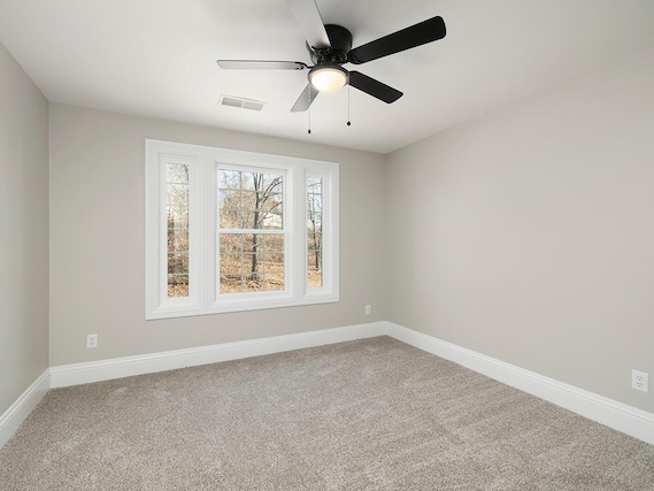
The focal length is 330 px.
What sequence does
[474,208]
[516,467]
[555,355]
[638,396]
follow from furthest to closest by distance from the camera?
[474,208]
[555,355]
[638,396]
[516,467]

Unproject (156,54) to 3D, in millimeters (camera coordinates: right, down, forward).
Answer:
(-1119, -1253, 2133)

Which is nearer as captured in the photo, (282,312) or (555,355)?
(555,355)

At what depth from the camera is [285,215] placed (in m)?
3.93

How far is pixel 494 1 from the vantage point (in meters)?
1.71

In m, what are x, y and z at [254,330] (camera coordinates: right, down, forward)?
(-0.81, 0.95, 3.62)

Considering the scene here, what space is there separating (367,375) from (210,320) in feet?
5.51

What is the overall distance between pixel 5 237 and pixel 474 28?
313 cm

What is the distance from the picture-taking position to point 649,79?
2086 millimetres

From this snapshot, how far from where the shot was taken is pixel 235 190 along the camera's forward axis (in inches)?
145

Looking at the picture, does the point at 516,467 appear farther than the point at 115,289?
No

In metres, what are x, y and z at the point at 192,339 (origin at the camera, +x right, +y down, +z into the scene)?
(-1.38, 0.96, 3.32)

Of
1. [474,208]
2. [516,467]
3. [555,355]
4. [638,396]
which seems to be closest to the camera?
[516,467]

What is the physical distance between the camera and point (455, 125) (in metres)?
3.41

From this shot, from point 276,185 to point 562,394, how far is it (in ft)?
10.9

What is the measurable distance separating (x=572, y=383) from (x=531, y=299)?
66 centimetres

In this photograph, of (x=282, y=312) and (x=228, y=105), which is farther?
(x=282, y=312)

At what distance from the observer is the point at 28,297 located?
7.78ft

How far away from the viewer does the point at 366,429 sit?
218 cm

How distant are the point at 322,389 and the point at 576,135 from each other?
2789mm

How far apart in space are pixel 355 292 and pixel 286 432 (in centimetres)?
229

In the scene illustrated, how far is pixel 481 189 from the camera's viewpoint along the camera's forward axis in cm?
319

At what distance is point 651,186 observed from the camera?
6.84 feet
